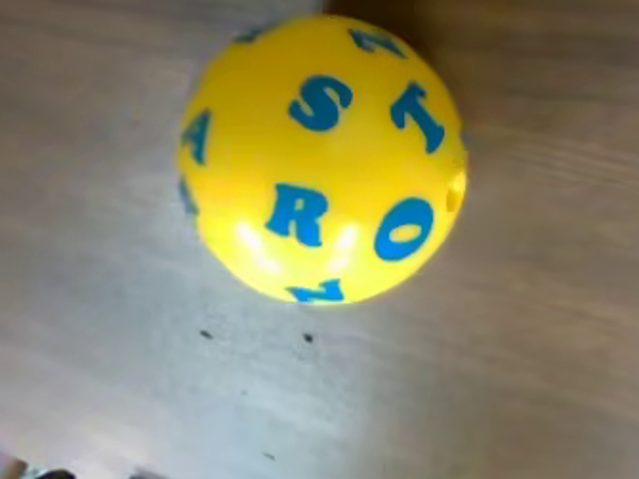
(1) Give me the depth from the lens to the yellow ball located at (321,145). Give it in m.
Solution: ~0.115 metres.
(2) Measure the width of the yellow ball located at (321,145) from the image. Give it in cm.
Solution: ~6.0 centimetres.
